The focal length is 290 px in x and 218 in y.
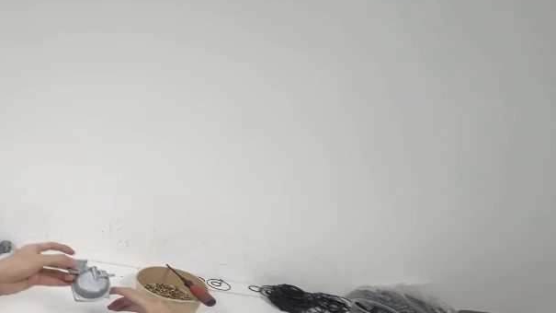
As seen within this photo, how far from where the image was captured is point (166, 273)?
59.2 cm

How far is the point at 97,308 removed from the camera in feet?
1.37

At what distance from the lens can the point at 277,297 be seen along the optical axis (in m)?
0.67

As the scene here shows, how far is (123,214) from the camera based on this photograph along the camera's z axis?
63.1 cm

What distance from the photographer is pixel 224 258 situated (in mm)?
708

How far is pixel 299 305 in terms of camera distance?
0.66 metres

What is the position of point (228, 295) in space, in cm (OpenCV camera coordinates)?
(-6.8, 39.8, 64.2)

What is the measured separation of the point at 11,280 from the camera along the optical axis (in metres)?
0.23

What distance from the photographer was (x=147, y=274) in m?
0.57

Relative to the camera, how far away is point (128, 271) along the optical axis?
60.2cm

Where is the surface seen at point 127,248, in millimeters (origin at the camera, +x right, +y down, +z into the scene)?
(-301, 277, 610)
